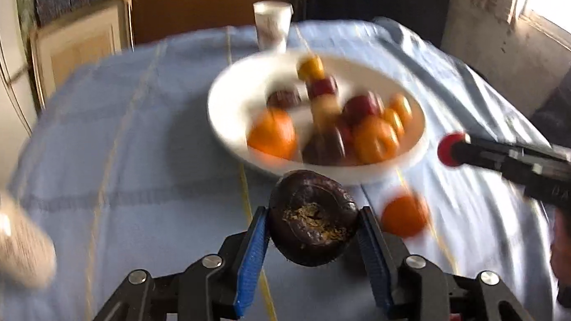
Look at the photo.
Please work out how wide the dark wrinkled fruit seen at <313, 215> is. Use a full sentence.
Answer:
In reality, the dark wrinkled fruit seen at <313, 215> is 4.2 cm wide.
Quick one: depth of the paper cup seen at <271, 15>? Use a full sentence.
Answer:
The paper cup seen at <271, 15> has a depth from the camera of 40.2 cm.
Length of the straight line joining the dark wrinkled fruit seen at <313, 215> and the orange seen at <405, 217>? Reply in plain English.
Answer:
Straight-line distance, the dark wrinkled fruit seen at <313, 215> to the orange seen at <405, 217>: 10.2 cm.
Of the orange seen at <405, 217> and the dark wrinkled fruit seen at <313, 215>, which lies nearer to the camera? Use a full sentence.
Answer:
Between the dark wrinkled fruit seen at <313, 215> and the orange seen at <405, 217>, the nearer to the camera turns out to be the dark wrinkled fruit.
